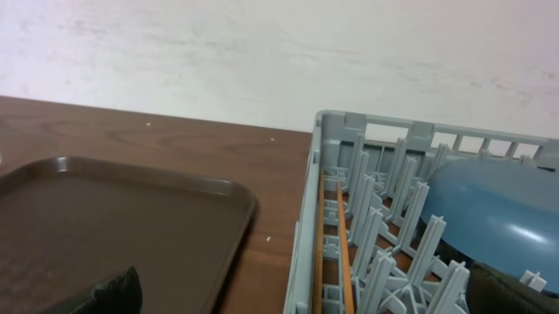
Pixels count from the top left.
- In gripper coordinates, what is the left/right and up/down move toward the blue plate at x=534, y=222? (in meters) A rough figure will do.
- Go 0.18 m to the right and 0.07 m down.
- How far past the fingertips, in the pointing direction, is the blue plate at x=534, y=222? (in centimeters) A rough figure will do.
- Looks like 14 cm.
